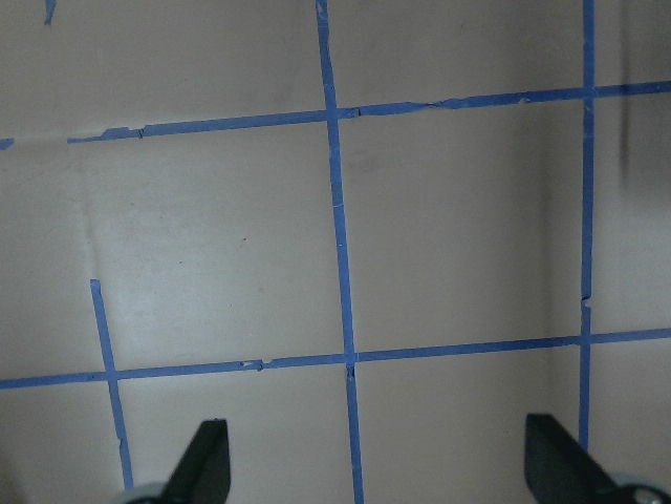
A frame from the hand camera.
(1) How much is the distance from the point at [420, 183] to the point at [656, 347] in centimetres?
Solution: That's roughly 29.8 cm.
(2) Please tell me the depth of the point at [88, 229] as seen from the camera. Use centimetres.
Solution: Approximately 47.2 cm.
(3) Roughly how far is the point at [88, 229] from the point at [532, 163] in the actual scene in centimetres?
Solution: They're about 43.3 cm apart.
